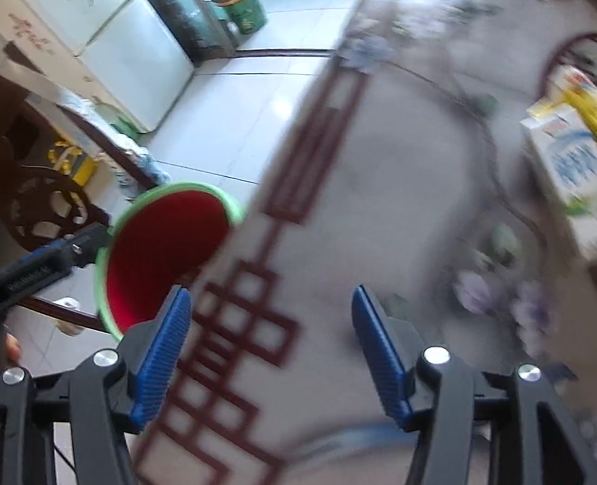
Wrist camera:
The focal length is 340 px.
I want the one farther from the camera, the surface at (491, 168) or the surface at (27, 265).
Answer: surface at (491, 168)
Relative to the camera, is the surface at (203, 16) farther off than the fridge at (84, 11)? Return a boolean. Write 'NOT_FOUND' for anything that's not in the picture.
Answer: true
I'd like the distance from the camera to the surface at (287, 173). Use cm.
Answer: 29.4
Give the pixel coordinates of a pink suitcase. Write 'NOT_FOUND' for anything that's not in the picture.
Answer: NOT_FOUND
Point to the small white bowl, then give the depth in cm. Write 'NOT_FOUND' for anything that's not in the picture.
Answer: NOT_FOUND
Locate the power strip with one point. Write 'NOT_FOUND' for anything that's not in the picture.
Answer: NOT_FOUND
